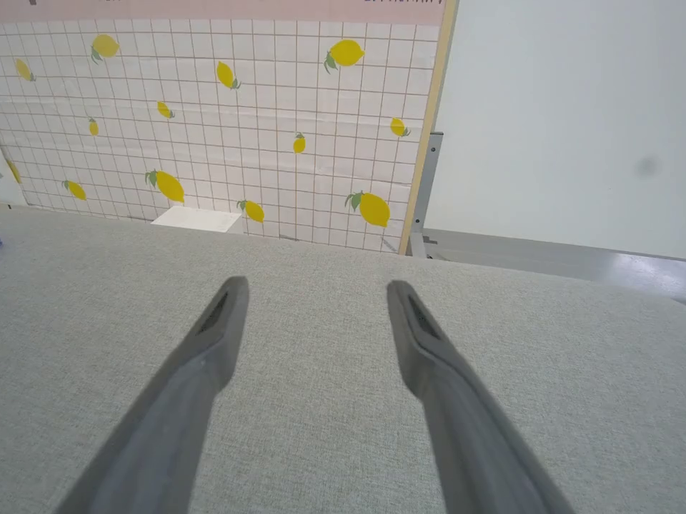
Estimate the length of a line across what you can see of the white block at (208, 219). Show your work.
Physical size: about 23.1 cm
Endpoints: (163, 214), (243, 224)
Size in the image = sqrt((243 - 163)^2 + (224 - 214)^2) = 81 px
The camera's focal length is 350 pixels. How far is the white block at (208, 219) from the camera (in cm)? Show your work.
Distance from the camera = focal length * physical size / size in the image = 350 * 23.1 / 81 = 99.8 cm
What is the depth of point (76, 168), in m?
1.06
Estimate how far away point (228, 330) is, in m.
0.09
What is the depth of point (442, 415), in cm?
7.2
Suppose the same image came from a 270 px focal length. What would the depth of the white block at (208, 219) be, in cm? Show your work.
Distance from the camera = focal length * physical size / size in the image = 270 * 23.1 / 81 = 77.0 cm
